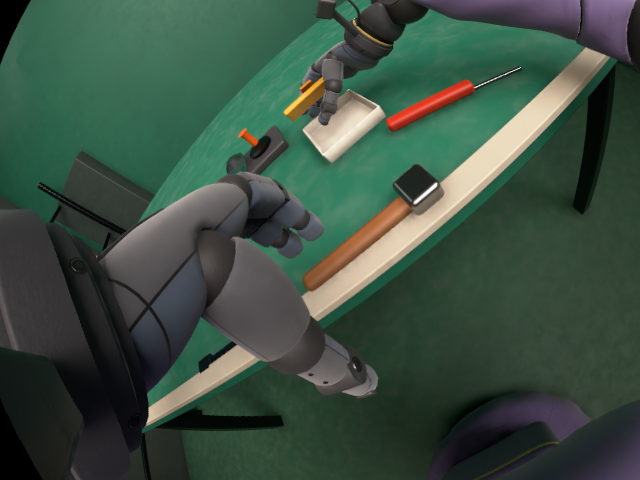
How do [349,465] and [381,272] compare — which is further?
[349,465]

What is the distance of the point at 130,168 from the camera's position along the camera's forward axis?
166.5cm

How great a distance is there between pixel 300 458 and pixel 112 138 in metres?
2.268

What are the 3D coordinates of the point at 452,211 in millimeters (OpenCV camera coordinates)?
(115, -25, 218)

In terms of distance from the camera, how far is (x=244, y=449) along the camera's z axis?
116.7 centimetres

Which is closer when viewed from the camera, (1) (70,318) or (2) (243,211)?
(1) (70,318)

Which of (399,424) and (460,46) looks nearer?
(460,46)

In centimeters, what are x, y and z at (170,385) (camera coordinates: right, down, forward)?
(-26.2, 25.5, 38.3)

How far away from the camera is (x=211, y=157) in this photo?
2.389 feet

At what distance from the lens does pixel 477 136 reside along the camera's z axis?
23.2 centimetres

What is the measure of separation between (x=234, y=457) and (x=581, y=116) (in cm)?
256.4

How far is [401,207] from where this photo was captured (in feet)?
0.776

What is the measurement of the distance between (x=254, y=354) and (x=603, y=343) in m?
1.073

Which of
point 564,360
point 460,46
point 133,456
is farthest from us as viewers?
point 133,456

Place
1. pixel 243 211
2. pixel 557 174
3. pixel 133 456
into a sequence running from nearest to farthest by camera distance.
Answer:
pixel 243 211 < pixel 557 174 < pixel 133 456

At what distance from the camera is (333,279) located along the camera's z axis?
0.858ft

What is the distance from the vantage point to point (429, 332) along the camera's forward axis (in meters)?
0.933

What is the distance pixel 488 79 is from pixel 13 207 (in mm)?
3040

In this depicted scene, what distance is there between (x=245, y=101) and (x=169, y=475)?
7.472ft

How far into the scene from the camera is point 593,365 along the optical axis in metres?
0.492

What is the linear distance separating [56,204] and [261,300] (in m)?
2.654

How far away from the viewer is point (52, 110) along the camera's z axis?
1.094 m

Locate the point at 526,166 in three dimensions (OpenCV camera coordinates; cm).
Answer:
(89.2, -31.7, 91.7)
